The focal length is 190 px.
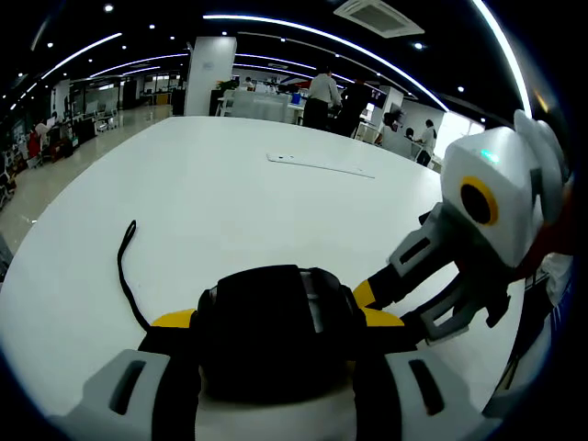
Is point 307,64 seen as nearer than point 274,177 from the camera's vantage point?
No

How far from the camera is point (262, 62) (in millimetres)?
4798

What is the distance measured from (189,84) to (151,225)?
553.2cm

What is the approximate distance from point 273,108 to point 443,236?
160.1cm

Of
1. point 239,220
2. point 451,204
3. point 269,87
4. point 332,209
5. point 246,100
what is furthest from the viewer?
point 269,87

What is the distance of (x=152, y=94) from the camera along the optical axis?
3.66 metres

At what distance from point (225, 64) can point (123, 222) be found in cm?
577.1

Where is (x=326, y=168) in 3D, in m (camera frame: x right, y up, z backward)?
(0.097, 0.134, -0.448)

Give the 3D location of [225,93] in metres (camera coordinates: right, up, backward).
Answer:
(-0.945, 2.044, -2.420)

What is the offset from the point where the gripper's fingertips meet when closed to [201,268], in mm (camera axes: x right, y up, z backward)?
(-81, 18, -48)

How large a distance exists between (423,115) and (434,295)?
24.248 feet

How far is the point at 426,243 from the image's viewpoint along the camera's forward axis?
11.6cm

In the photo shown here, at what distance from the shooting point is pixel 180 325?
0.248 ft

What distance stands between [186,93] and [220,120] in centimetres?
483.8

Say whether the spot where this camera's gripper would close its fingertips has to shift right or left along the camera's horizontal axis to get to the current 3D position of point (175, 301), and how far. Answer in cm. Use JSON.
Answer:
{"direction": "left", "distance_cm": 9.4}

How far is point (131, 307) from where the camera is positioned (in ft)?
0.35

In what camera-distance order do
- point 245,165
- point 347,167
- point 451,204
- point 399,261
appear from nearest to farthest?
point 451,204
point 399,261
point 245,165
point 347,167

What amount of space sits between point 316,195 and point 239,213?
0.14 metres

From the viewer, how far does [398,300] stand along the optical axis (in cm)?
12.3

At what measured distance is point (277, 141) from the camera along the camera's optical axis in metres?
0.56

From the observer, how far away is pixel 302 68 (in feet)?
16.33

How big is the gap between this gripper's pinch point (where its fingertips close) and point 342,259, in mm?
115

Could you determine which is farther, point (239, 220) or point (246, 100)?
point (246, 100)

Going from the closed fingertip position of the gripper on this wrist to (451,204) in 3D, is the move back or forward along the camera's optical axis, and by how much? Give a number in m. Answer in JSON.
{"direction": "back", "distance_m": 0.023}

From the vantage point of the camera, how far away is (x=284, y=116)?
1.41m

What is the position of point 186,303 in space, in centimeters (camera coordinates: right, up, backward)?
(-8.1, -6.4, -13.3)

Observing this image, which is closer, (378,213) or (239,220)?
(239,220)
